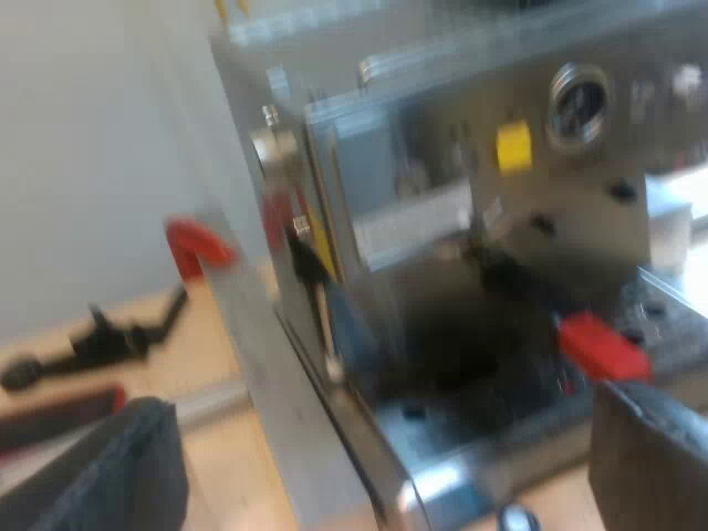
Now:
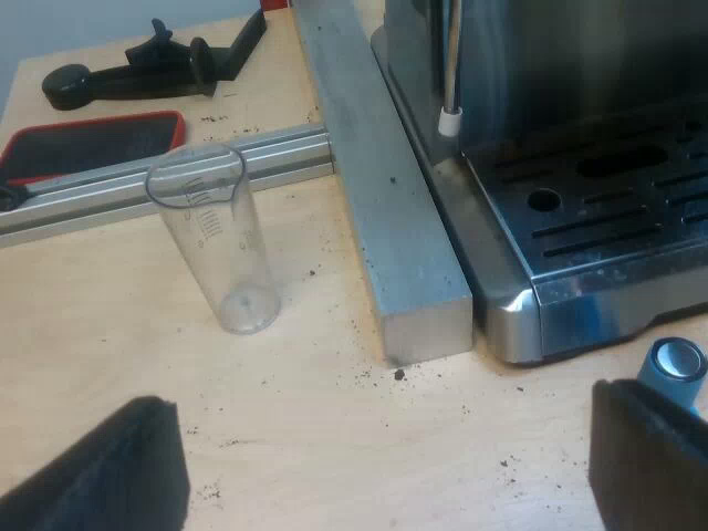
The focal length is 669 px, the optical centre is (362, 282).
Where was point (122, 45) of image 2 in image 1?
[64, 329]
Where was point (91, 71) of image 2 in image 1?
[39, 357]
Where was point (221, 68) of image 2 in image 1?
[152, 337]
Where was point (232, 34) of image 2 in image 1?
[159, 307]
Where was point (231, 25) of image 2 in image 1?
[158, 299]
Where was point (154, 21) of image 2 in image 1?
[90, 306]
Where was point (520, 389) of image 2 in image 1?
out of view
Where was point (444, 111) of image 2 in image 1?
[327, 356]
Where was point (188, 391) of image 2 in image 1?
out of view
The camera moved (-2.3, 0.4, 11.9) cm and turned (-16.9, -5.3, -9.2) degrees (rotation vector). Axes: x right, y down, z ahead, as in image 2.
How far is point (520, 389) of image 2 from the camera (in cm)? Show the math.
Match in image 1: out of view, so can't triangulate
Depth by eye ≈ 36.8 cm
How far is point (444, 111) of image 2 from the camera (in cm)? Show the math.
Match in image 1: (327, 356)
Lens distortion: small
Without the rotation = (327, 356) rotated by (16.9, 5.3, 9.2) degrees = (394, 156)
Parallax in x = 394 − 444 = -50 px
Pixels from centre = 394 − 362 = 32 px
Depth = (focal length × move right − pixels from centre × move ahead) ÷ parallax = (669 × (-2.3) − 32 × 11.9) ÷ (-50) = (-1538.7 − 380.8) ÷ (-50) = -1919.5 ÷ (-50) = 38.4 cm
